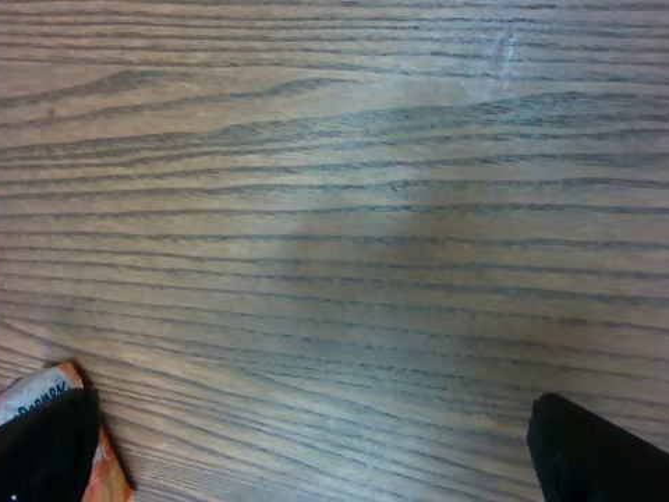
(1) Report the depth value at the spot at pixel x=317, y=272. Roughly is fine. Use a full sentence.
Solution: From the lens, the spot at pixel x=317, y=272 is about 18 centimetres away.
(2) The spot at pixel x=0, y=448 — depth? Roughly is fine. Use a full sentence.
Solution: Measured from the camera, the spot at pixel x=0, y=448 is 7 centimetres away.
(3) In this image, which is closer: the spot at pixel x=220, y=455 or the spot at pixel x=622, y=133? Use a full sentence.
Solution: Of the spot at pixel x=220, y=455 and the spot at pixel x=622, y=133, the shallower in depth is the spot at pixel x=622, y=133.
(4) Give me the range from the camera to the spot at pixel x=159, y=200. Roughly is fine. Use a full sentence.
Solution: The picture puts the spot at pixel x=159, y=200 at a depth of 18 centimetres.
